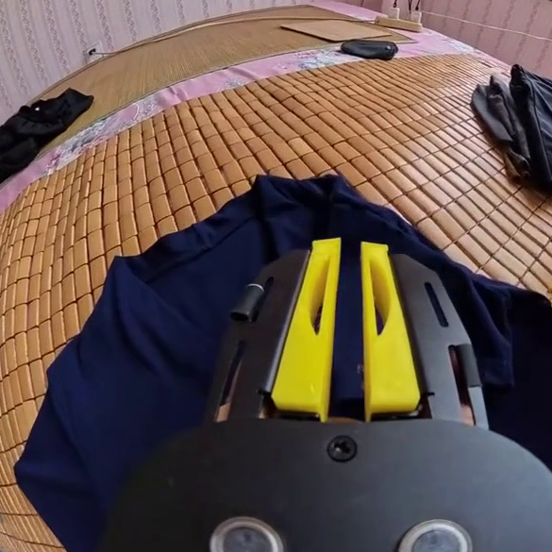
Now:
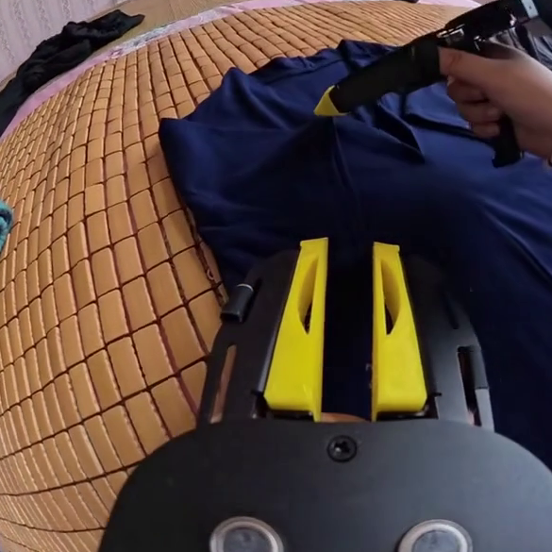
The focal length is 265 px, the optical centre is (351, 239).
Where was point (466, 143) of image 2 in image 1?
hidden
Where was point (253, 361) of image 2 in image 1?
on the gripper
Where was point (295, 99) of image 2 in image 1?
[184, 319]
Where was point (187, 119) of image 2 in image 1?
[80, 344]
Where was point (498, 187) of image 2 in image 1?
hidden
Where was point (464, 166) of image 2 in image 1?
hidden
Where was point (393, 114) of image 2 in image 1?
hidden
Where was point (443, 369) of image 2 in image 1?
on the gripper
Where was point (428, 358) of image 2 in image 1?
on the gripper
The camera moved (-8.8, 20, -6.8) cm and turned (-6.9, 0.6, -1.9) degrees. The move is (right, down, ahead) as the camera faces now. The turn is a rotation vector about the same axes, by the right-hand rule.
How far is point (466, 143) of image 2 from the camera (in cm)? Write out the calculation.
In image 1: hidden, so can't triangulate
Depth by eye ≈ 27.3 cm
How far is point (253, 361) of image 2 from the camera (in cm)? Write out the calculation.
In image 1: it moves with the camera, so can't triangulate
Depth by eye ≈ 6.8 cm
